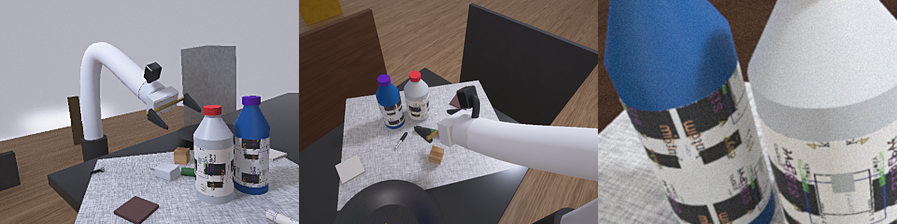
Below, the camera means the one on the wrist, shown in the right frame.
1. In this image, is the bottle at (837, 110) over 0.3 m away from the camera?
no
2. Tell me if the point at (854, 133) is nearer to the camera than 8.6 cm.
no
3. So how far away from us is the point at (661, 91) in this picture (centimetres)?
The point at (661, 91) sits about 20.4 cm away.
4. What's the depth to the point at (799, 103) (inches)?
Around 6.8 in.
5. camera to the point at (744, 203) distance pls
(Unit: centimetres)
Its depth is about 25.5 cm.
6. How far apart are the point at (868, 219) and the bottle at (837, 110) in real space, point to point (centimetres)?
6.3 cm
